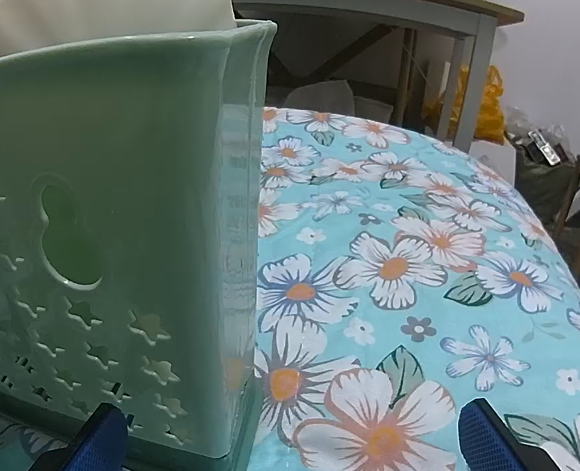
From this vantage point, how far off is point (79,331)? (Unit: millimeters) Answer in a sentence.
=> The image puts point (79,331) at a depth of 99 millimeters.
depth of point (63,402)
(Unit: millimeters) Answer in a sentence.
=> From the viewpoint of this photo, point (63,402) is 119 millimeters away.
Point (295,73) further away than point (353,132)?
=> yes
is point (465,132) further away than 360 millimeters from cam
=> yes
